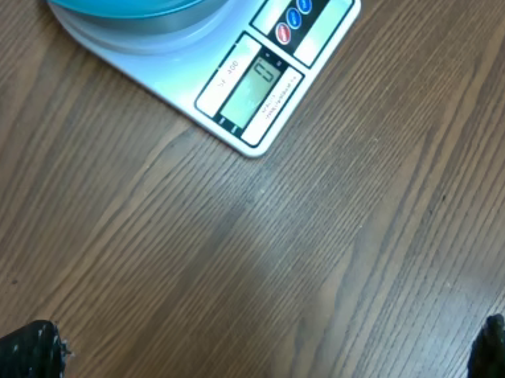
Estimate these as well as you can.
Query: Quick sanity check: is the scale near column 232, row 68 closer than 10cm to the end effector tips? Return a boolean.
Result: False
